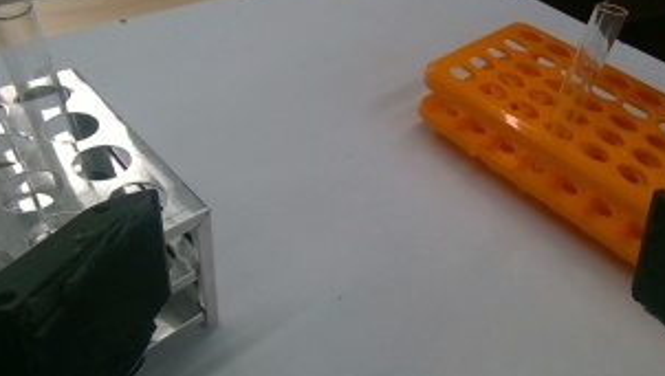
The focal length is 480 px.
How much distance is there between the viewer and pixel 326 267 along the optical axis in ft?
0.787

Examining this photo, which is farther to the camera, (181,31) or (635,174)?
(181,31)

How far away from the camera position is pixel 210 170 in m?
0.277

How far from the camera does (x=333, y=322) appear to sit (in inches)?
8.64

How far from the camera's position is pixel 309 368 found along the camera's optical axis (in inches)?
7.97

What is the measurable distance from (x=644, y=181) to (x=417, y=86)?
0.173 meters

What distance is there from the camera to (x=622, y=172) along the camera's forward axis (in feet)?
0.828

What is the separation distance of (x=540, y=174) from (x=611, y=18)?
92 mm

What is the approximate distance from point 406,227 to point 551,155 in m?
0.089

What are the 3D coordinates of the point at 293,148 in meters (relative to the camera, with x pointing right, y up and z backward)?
(-0.024, 0.025, -0.299)

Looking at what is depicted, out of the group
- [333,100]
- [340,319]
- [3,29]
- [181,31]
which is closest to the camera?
[3,29]

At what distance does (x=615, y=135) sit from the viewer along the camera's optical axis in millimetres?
272

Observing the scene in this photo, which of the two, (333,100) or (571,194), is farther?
(333,100)

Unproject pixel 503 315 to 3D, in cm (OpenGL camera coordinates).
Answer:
(8.5, -6.3, -23.2)

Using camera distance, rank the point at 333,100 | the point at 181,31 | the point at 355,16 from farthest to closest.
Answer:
1. the point at 355,16
2. the point at 181,31
3. the point at 333,100

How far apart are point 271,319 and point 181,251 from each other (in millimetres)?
62

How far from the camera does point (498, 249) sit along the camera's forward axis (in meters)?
0.262

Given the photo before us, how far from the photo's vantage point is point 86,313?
0.067m

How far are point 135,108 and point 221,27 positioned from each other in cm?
12.0

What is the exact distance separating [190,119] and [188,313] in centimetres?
14.8

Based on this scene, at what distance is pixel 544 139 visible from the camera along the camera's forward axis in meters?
0.259

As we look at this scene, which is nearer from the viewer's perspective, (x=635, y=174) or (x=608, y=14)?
(x=608, y=14)

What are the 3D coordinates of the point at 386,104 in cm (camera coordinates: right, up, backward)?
(3.9, 6.0, -34.6)
